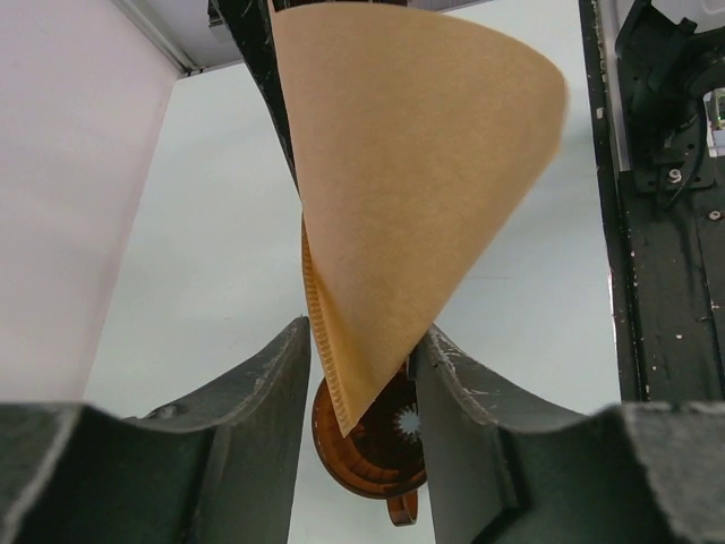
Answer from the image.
depth of the surface at <477, 271>
Give it in metres. No need to be exact. Number only.
0.51
How far away does the surface at <474, 308> sit from the point where this was shot (metres)? No need to be exact. Number only.
0.49
Depth to the surface at <283, 485>, please. Give it in metres. No need to be exact. Number only.
0.10
Tell me how far into the scene the surface at <235, 476> sits, measured from the camera. Give it in metres. No need to be exact. Number only.
0.06
Now determine: the surface at <173, 353> or the surface at <230, 164>, which is farther from the camera?
surface at <230, 164>
distance from camera to the surface at <593, 68> (metres)? No need to be exact. Number only.
0.55
If you measured straight from the surface at <593, 68> to the surface at <477, 271> with a ruler, what would you get (metres)? No need to be exact. Number only.
0.30
